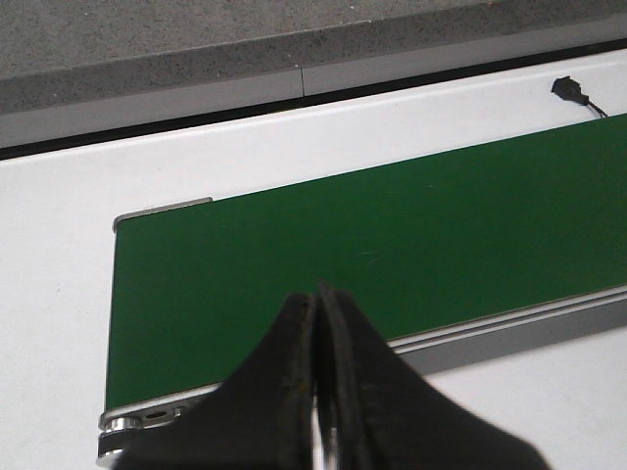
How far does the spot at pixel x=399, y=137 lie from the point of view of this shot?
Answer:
518 mm
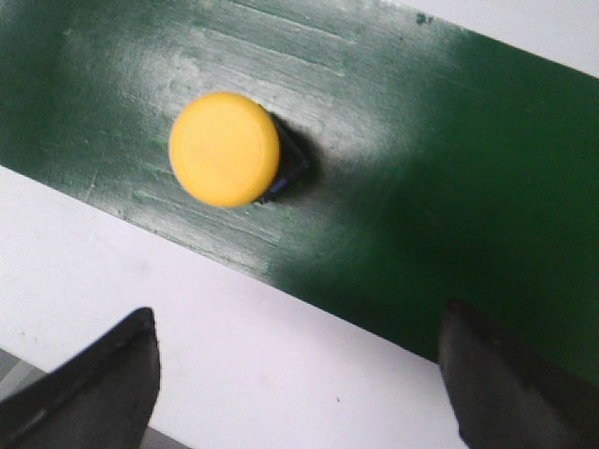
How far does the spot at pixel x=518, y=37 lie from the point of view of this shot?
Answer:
264 mm
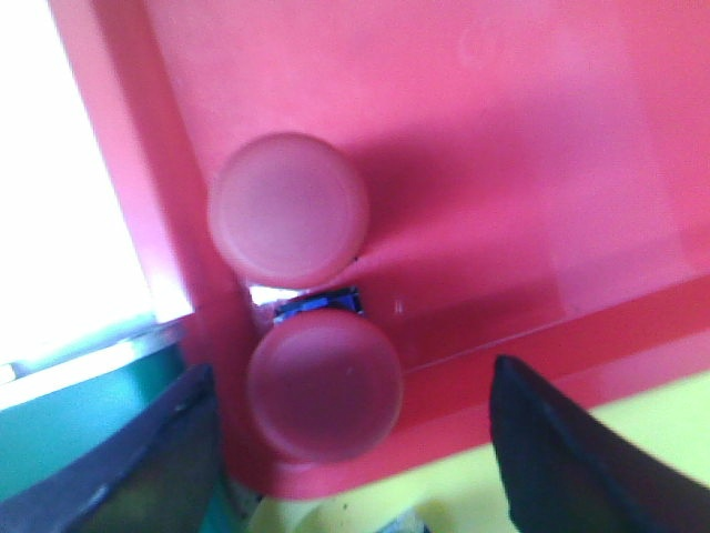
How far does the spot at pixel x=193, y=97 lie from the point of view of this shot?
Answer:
201 mm
